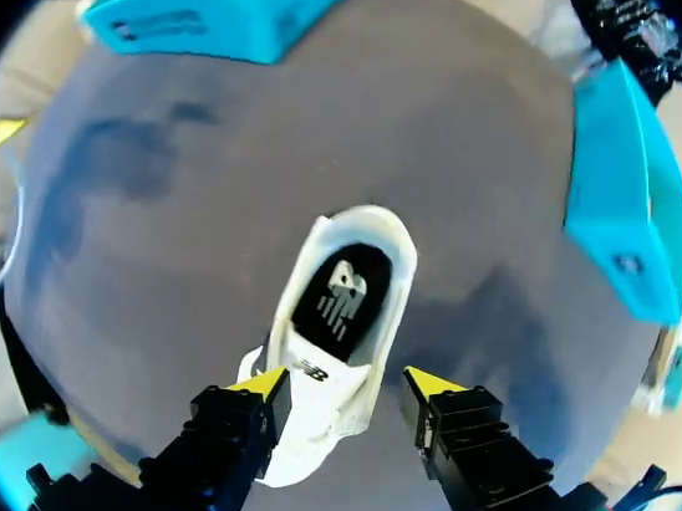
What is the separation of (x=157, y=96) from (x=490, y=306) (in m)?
0.482

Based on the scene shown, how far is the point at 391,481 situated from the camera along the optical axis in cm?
24.5

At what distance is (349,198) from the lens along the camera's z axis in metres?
0.242

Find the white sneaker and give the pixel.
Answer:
(337, 330)

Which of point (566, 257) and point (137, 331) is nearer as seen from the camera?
point (137, 331)

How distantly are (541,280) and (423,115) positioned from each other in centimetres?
23.9

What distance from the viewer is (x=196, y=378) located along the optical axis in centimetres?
23.6

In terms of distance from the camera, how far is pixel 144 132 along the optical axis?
231 mm

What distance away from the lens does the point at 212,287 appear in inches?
9.34

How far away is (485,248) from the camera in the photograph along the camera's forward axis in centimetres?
24.8

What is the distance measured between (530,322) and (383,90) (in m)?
0.320

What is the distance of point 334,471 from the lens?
0.794 ft

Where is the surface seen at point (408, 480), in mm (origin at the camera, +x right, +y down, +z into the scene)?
(90, 301, 246)

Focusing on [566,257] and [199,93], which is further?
[566,257]

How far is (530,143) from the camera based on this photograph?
0.250 meters

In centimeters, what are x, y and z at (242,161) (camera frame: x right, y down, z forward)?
(-9.8, -9.5, 23.7)

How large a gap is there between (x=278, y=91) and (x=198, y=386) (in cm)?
33.5
